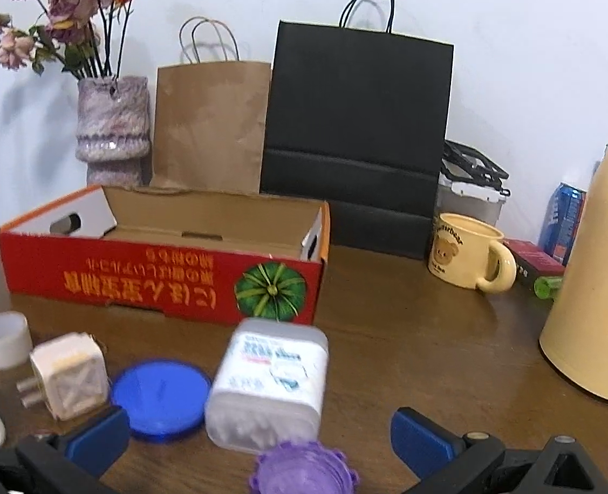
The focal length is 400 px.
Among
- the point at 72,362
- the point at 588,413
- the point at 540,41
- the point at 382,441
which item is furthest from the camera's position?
the point at 540,41

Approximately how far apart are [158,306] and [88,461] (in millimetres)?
263

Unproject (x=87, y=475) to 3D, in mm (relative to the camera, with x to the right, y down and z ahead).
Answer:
(-41, 43, 59)

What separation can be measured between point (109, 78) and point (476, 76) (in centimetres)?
59.5

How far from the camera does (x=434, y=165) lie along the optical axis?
0.546 m

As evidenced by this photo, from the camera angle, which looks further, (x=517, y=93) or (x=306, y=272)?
(x=517, y=93)

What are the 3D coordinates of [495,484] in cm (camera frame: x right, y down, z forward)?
(4.8, 5.3, 7.5)

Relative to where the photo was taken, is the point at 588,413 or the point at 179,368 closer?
the point at 179,368

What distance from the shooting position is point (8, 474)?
60 mm

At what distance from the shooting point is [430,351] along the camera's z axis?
1.131ft

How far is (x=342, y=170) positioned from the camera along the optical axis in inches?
22.39

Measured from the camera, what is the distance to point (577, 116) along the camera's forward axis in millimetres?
582

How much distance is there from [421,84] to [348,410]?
45.0 centimetres

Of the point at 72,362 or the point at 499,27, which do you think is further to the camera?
the point at 499,27

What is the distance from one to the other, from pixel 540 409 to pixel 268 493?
0.247 metres

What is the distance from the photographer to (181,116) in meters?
0.631

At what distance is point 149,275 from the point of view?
326mm

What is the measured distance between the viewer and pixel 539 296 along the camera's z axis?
0.517 m

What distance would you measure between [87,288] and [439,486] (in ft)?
1.167

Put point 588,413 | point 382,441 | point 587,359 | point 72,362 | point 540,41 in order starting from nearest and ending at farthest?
point 72,362, point 382,441, point 588,413, point 587,359, point 540,41

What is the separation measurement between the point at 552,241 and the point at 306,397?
61.9 cm

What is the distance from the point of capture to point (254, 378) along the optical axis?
21.3 centimetres

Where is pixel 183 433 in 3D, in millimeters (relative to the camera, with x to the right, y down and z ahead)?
(-70, 108, 209)
